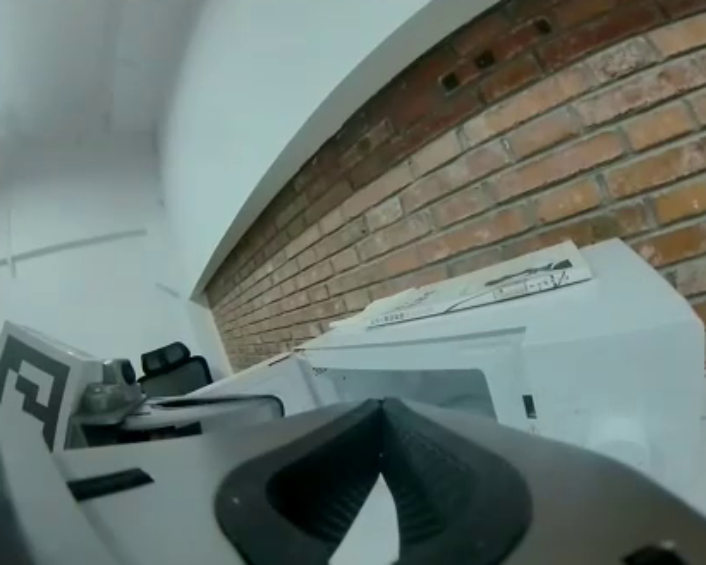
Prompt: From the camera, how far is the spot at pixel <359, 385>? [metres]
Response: approximately 0.447 m

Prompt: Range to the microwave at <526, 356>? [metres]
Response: approximately 0.126 m

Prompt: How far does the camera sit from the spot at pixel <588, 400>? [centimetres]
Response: approximately 10.2 cm

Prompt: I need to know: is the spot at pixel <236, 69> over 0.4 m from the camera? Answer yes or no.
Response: yes

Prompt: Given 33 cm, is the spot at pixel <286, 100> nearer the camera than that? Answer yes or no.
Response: no

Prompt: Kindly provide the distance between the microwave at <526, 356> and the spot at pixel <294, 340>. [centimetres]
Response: approximately 104.3 cm

